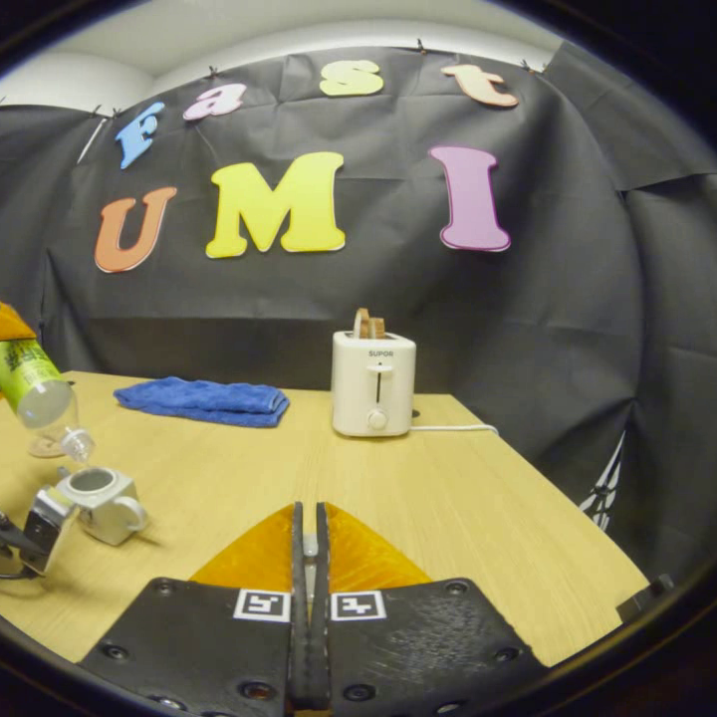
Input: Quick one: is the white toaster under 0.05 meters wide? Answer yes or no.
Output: No
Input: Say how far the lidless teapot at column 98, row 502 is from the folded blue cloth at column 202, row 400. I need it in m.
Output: ~0.396 meters
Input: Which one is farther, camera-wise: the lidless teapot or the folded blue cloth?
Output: The folded blue cloth, I'd say.
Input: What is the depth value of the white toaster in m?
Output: Close to 0.460 meters.
